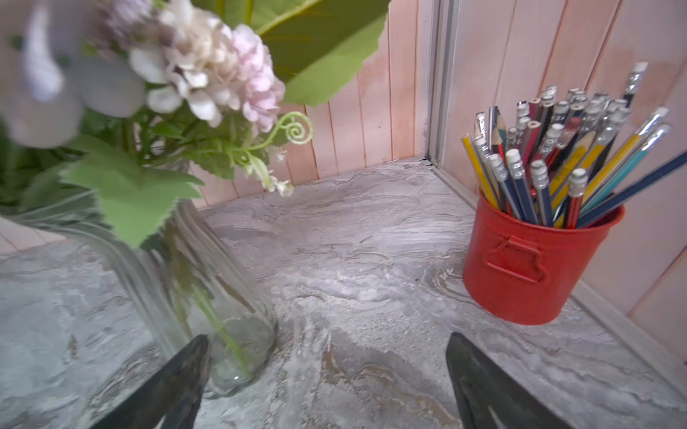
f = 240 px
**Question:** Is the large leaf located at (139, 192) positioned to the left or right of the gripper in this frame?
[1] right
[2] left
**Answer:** 2

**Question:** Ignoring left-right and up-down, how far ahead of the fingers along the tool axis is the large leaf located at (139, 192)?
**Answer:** 0.7in

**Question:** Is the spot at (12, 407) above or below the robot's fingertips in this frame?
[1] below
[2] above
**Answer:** 1

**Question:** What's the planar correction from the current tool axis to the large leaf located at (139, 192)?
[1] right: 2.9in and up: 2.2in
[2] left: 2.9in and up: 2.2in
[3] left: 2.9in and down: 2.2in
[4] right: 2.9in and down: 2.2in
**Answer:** 2

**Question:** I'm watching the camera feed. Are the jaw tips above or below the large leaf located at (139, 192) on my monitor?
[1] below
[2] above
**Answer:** 1

